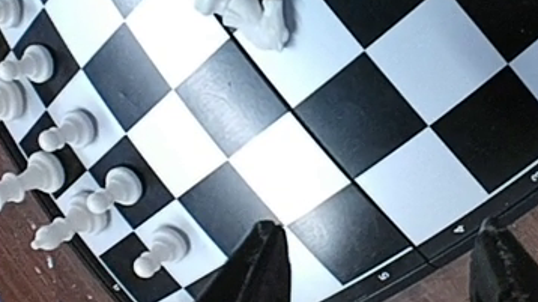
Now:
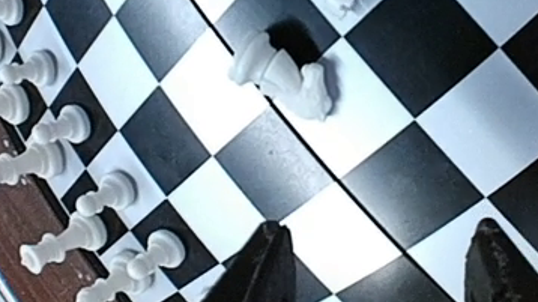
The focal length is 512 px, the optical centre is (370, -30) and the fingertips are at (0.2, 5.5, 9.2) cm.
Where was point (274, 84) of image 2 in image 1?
[236, 14]
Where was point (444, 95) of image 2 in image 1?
[391, 28]
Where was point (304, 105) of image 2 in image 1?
[263, 35]
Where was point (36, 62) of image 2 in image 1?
[3, 3]
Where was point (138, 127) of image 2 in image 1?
[101, 63]
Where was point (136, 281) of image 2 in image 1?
[93, 218]
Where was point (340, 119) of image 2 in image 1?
[295, 50]
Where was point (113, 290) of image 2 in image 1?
[71, 229]
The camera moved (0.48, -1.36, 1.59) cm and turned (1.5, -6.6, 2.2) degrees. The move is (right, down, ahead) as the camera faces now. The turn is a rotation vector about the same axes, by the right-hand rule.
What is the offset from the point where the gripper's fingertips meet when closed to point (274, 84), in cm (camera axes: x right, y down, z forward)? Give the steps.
Same point in image 1: (236, 14)
Lens distortion: small
Corrected for the turn = (236, 14) rotated by (-1.5, 6.6, -2.2) degrees = (299, 30)
Shift in y = 30 - 84 = -54 px
Pixels from centre = 30 - (-30) = 60 px
Depth = (focal length * move down - pixels from centre * move ahead) / shift = (512 * (-1.36) - 60 * 1.59) / (-54) = (-696.32 - 95.4) / (-54) = -791.72 / (-54) = 14.7 cm
Right of the camera ≈ -2.8 cm
Down from the camera ≈ 3.4 cm
From the fingertips = (right, down, depth) - fingertips = (-2.8, 3.4, 14.7) - (0.2, 5.5, 9.2) = (-3.0, -2.1, 5.5) cm
Would the fingertips close on that exact spot? no
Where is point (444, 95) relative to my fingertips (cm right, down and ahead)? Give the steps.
Same point in image 1: (391, 28)
Lens distortion: small
Corrected for the turn = (391, 28) rotated by (-1.5, 6.6, -2.2) degrees = (453, 40)
Shift in y = 40 - 95 = -55 px
Pixels from centre = 40 - (-30) = 70 px
Depth = (focal length * move down - pixels from centre * move ahead) / shift = (512 * (-1.36) - 70 * 1.59) / (-55) = (-696.32 - 111.3) / (-55) = -807.62 / (-55) = 14.7 cm
Right of the camera = (x - centre x) * depth / focal length = (444 - 370) * 14.7 / 512 = 2.1 cm
Down from the camera = (y - centre y) * depth / focal length = (95 - (-30)) * 14.7 / 512 = 3.6 cm
From the fingertips = (right, down, depth) - fingertips = (2.1, 3.6, 14.7) - (0.2, 5.5, 9.2) = (1.9, -1.9, 5.5) cm
Would the fingertips close on that exact spot? no
